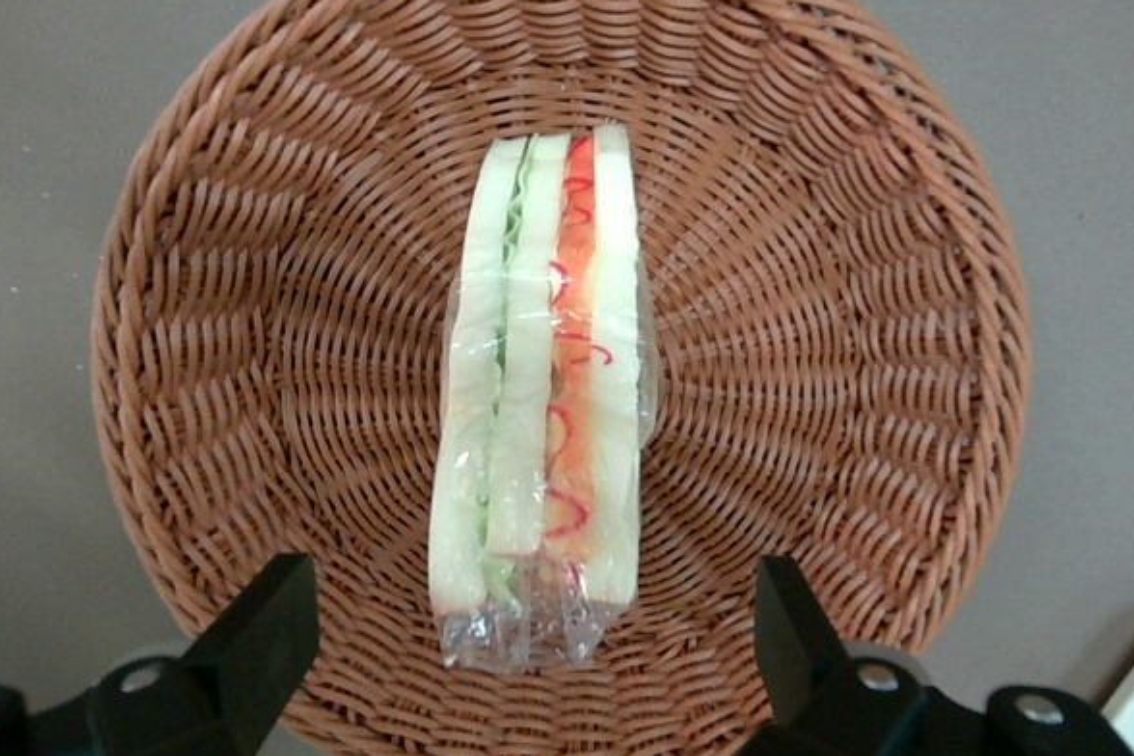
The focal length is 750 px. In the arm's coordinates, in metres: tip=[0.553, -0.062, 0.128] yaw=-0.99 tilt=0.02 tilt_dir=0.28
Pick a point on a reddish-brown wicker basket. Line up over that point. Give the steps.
Reddish-brown wicker basket: pixel (245, 242)
Spot straight below the gripper: (542, 564)
Offset right in the image ≈ -0.105 m
Offset up in the image ≈ 0.070 m
Image right, in the arm's axes = (cos(yaw), sin(yaw)) = (cos(-0.99), sin(-0.99)) = (0.549, -0.836)
Image up, in the arm's axes = (-sin(yaw), cos(yaw)) = (0.836, 0.549)
Move = offset right × image right + offset up × image up = -0.105 × (0.549, -0.836) + 0.070 × (0.836, 0.549) = (0.001, 0.126) m
Target = tip + move = (0.553, -0.062) + (0.001, 0.126) = (0.554, 0.064) m
Length of the move = √(0.001² + 0.126²) = 0.126 m
Lined up before the move (within 0.02 m)? 0.126 ≥ 0.02, so no
